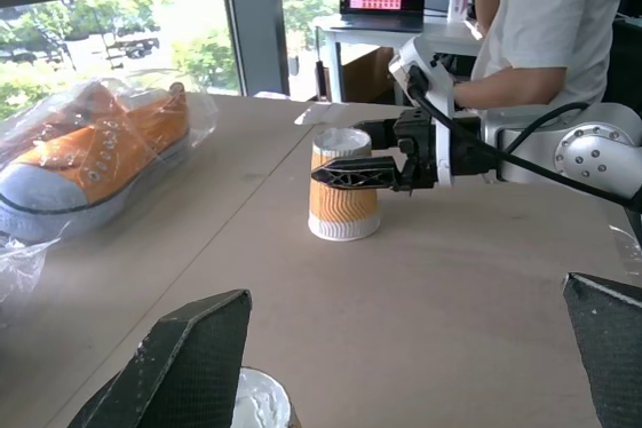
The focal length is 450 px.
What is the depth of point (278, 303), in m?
0.358
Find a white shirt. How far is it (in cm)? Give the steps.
Location: (532, 33)
Edges: (486, 37), (608, 56)
Size in the image = √((608 - 486)² + (56 - 37)²) = 123 px
Real size ≈ 24.7 cm
Distance = focal length × real size / size in the image = 450 × 24.7 / 123 = 90.4 cm
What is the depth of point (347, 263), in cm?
40.0
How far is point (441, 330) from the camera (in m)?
0.340
